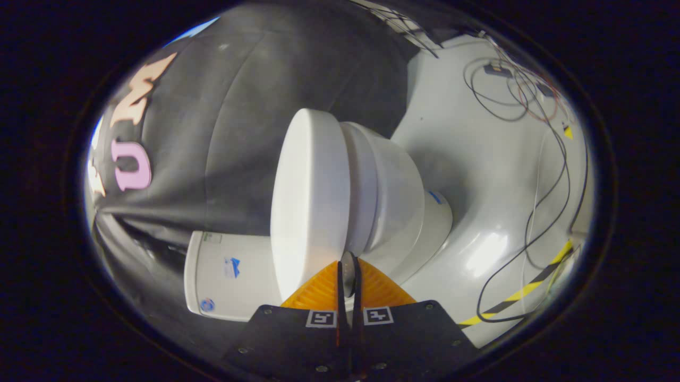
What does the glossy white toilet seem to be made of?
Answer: Glazed ceramic or porcelain
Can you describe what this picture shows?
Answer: A gripper with orange fingers is in front of a white toilet, with dark fabric and large letters on one side and loose cables on a grey floor on the other.
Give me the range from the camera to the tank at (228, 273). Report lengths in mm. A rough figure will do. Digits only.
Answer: 353
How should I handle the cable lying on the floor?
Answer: Coil it loosely without sharp bends and keep it clear of where people walk.
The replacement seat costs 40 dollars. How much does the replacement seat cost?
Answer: 40 dollars
